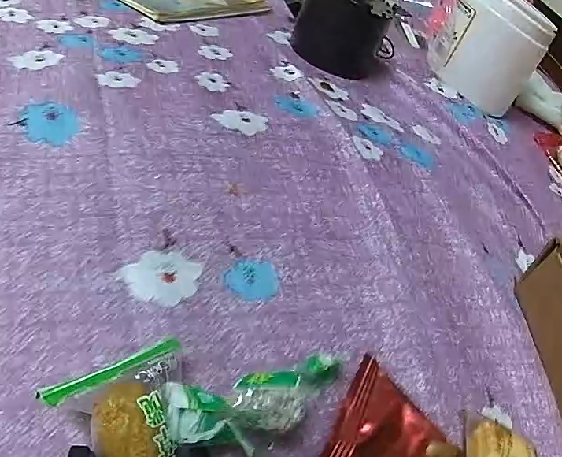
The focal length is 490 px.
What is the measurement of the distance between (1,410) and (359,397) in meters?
0.103

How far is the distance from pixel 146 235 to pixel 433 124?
229 millimetres

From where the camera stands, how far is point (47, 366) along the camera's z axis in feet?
0.401

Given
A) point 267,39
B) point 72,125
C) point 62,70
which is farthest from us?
point 267,39

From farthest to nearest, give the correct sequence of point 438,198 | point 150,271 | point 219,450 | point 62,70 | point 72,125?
point 438,198 > point 62,70 > point 72,125 > point 150,271 > point 219,450

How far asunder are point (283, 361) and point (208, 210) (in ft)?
0.212

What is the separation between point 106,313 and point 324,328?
7.7 centimetres

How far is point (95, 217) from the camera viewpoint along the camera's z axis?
6.42 inches

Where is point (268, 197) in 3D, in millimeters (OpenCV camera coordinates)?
(-5, -13, 203)

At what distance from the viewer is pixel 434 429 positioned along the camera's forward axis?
0.134 meters

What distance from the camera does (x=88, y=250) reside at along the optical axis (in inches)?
6.04

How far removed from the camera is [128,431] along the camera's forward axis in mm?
114

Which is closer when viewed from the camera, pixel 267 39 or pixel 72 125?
pixel 72 125

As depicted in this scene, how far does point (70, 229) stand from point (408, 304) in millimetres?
136

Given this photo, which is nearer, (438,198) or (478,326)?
(478,326)

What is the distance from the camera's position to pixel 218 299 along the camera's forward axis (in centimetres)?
16.1

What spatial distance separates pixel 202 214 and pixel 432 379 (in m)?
0.110

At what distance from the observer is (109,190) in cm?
17.4

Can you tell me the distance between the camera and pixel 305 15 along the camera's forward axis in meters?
0.303

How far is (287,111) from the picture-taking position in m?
0.253

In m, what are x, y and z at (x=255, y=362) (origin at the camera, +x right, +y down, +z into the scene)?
(-0.008, 0.043, 0.152)

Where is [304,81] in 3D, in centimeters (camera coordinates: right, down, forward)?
(1.8, -8.8, 28.2)

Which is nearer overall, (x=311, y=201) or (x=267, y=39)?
(x=311, y=201)
